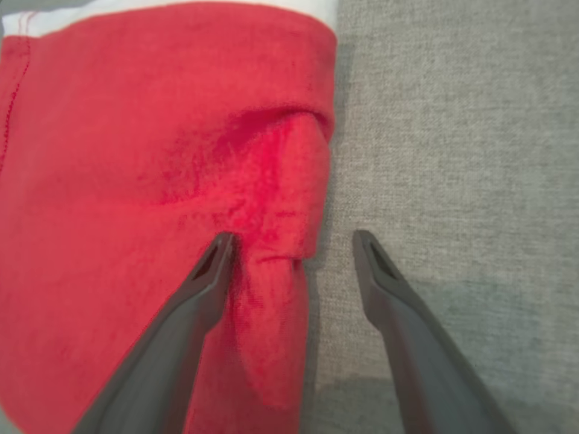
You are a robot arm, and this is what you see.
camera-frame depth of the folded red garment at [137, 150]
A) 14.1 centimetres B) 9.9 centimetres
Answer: B
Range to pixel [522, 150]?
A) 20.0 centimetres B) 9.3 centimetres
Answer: B
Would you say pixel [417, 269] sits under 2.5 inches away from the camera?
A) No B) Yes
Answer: A
